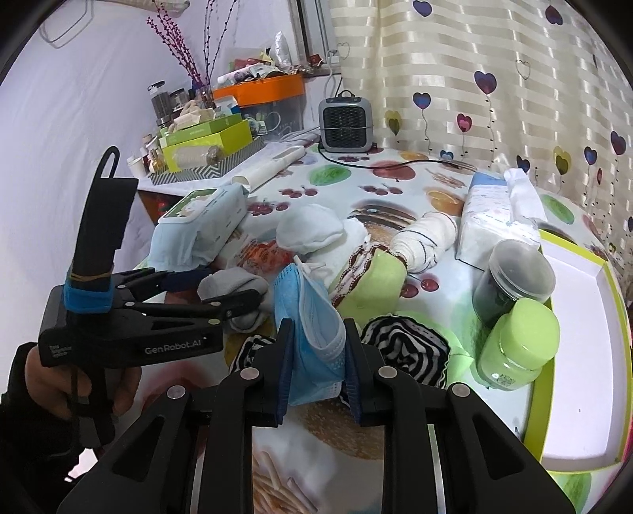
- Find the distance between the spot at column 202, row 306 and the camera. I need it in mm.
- ~148 millimetres.
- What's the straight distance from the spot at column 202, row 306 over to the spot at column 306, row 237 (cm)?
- ~11.3 centimetres.
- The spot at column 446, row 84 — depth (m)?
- ~0.409 metres.
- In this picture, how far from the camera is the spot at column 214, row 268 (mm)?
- ~285 millimetres.
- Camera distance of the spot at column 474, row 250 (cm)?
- ~21.5 centimetres.
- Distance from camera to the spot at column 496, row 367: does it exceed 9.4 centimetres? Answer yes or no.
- Yes.
